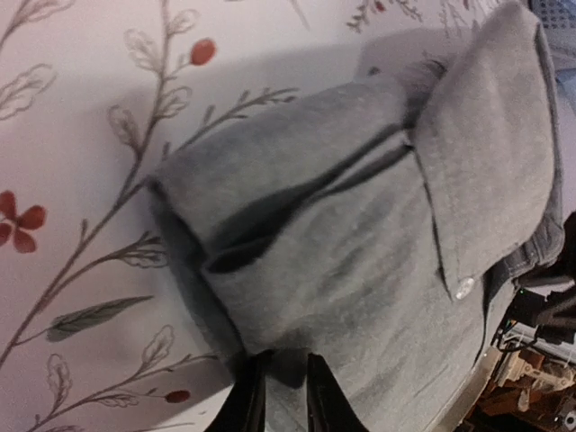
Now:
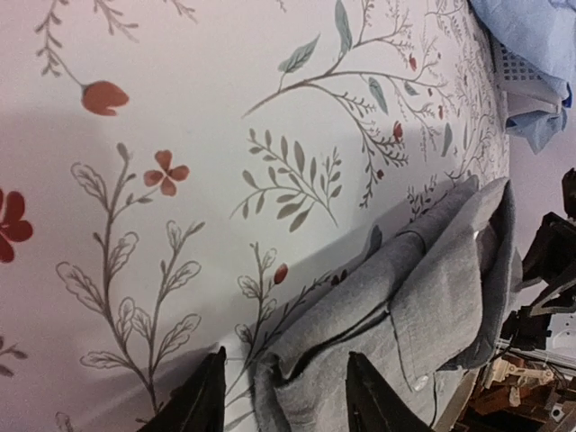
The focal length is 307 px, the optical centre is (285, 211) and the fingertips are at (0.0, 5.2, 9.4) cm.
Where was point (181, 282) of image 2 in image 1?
[42, 14]
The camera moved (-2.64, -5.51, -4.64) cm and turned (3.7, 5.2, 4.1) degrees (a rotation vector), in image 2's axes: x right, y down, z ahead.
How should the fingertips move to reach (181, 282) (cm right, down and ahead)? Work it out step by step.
Same point in image 1: (42, 14)
Lens distortion: too large to triangulate
Depth ≈ 8.4 cm
Right of the camera = (x - centre x) * depth / focal length = (181 - 285) * 8.4 / 307 = -2.8 cm
Down from the camera = (y - centre y) * depth / focal length = (282 - 211) * 8.4 / 307 = 1.9 cm
From the fingertips = (right, down, depth) - fingertips = (-2.8, 1.9, 8.4) - (0.0, 5.2, 9.4) = (-2.8, -3.3, -1.0) cm
Between the fingers? no
